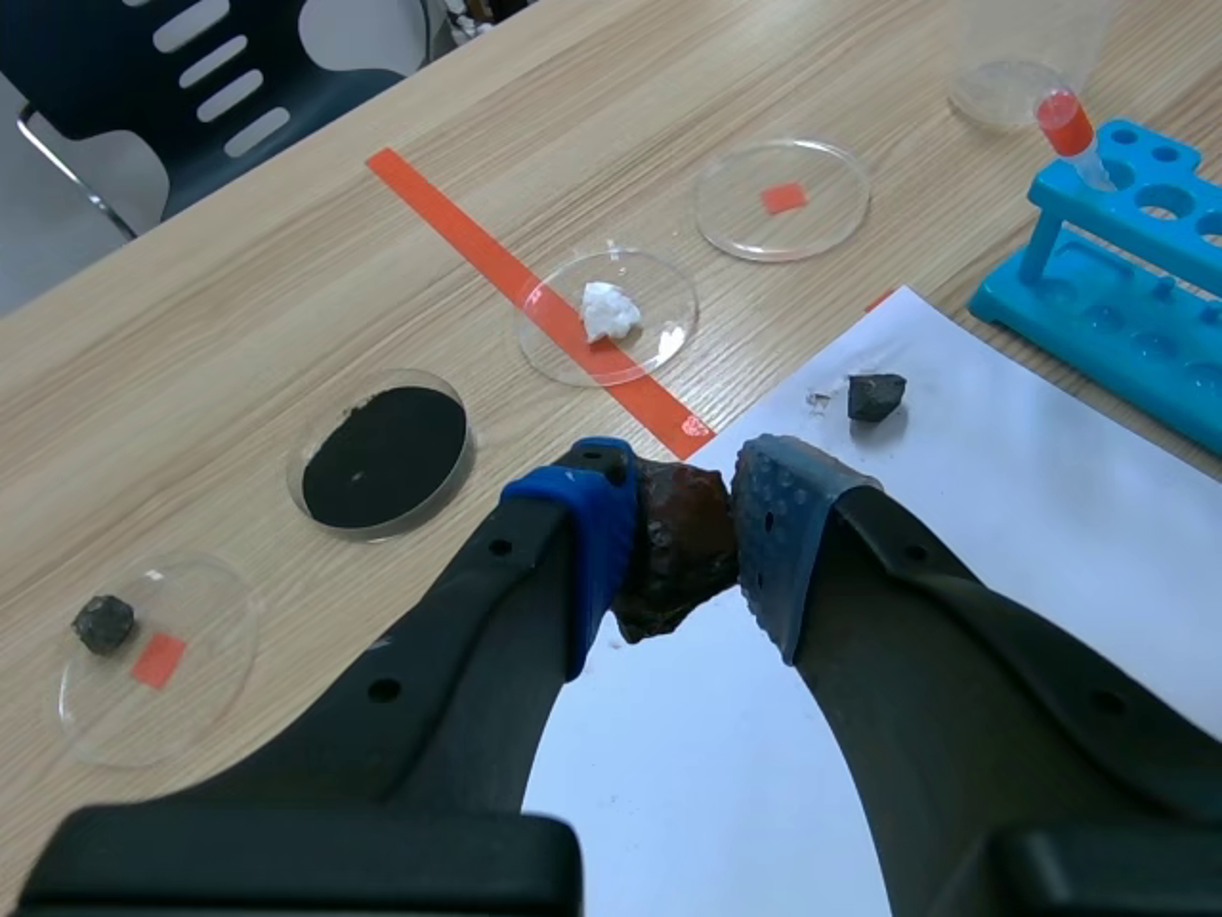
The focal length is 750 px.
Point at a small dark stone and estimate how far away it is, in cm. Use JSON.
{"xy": [875, 396], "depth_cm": 30.7}
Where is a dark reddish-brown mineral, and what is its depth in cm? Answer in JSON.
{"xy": [684, 553], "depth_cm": 14.9}
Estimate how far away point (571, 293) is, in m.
0.394
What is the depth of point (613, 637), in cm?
29.1
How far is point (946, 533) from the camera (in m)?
0.290
